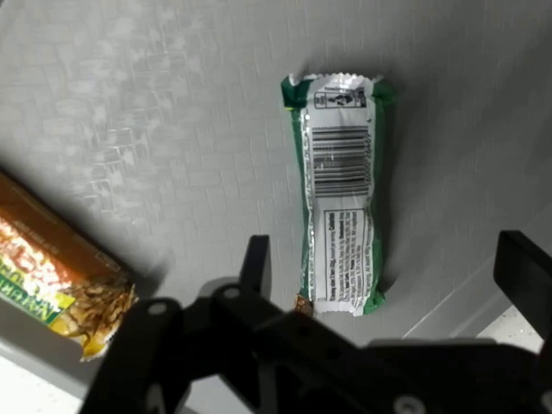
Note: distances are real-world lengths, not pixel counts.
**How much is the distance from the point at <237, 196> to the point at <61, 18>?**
Estimated: 11.3 cm.

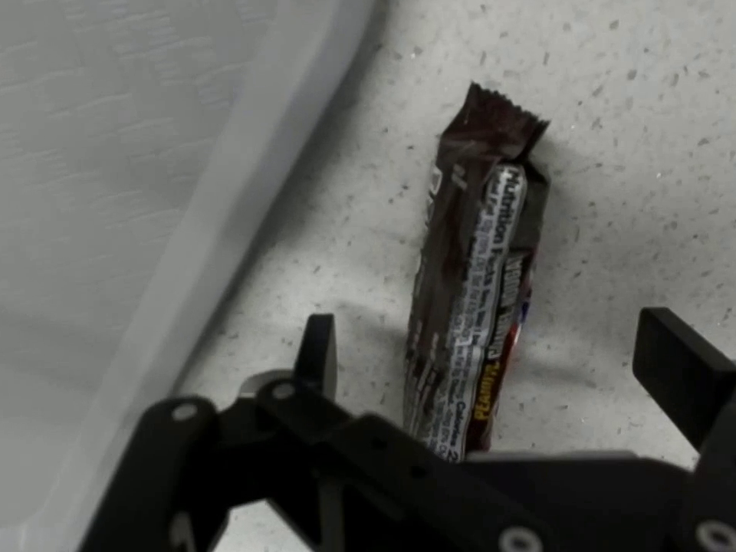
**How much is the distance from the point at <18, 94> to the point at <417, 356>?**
Estimated: 13.0 cm.

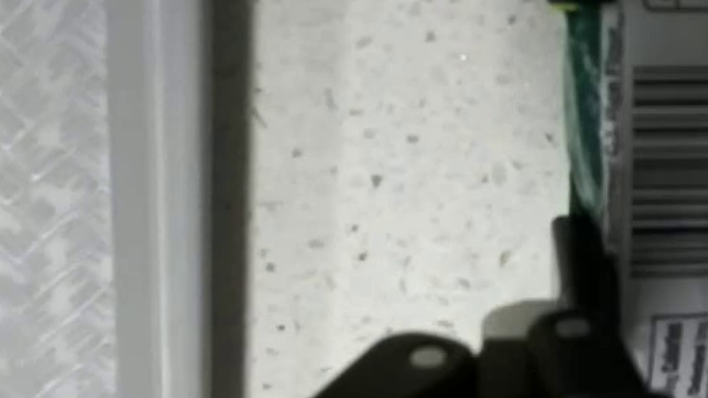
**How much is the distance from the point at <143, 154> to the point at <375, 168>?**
Estimated: 4.5 cm.

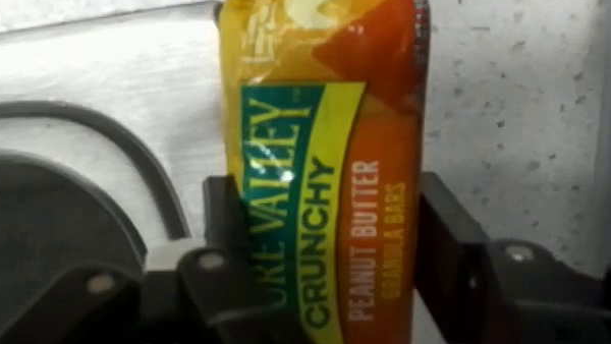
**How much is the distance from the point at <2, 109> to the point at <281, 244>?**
Estimated: 12.1 cm.

